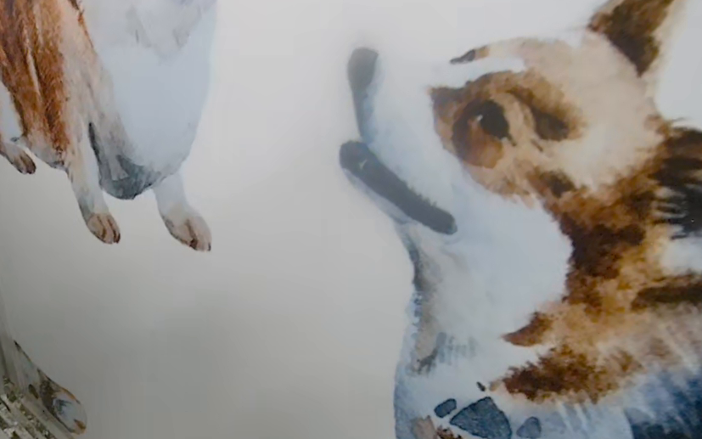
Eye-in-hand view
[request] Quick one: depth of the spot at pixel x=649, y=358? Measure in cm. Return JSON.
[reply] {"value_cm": 23.1}
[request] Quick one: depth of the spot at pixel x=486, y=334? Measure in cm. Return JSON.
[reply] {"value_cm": 26.2}
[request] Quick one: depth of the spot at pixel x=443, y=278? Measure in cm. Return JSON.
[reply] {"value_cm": 26.5}
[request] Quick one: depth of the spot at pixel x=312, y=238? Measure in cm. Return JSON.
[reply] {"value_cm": 29.7}
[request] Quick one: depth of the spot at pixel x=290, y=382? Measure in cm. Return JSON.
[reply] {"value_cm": 34.0}
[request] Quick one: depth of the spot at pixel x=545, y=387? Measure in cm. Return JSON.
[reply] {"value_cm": 25.4}
